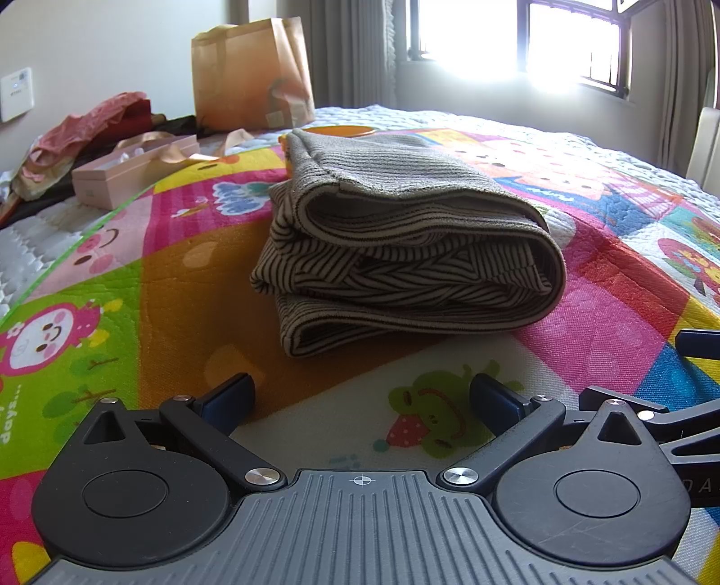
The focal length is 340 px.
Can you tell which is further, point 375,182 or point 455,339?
point 455,339

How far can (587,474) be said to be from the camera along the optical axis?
0.171 ft

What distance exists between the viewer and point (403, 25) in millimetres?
1571

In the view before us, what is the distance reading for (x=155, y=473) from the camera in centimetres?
5.4

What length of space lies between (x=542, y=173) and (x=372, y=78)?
176.2 cm

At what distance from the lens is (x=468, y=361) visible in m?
0.190

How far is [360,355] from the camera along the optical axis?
0.193 m

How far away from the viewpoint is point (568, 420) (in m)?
0.083

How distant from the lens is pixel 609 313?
0.687ft

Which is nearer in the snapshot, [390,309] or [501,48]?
[390,309]

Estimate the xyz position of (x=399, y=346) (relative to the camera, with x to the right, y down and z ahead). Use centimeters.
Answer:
(2.2, 2.9, 19.6)

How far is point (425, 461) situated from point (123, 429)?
0.127 metres

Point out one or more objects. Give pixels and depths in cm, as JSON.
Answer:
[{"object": "colourful cartoon-print quilt", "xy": [621, 306], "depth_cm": 21.3}, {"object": "folded grey-and-cream striped knit garment", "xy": [396, 243], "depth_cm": 16.6}, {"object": "brown paper bag", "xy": [252, 74], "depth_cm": 79.5}]

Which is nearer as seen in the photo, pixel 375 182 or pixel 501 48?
pixel 375 182

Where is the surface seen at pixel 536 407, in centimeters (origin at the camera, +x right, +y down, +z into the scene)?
(5.5, 3.5, 9.3)

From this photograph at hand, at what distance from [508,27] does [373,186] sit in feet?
6.988

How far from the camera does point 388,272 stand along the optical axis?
0.608 ft

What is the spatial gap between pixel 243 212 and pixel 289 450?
0.878 feet
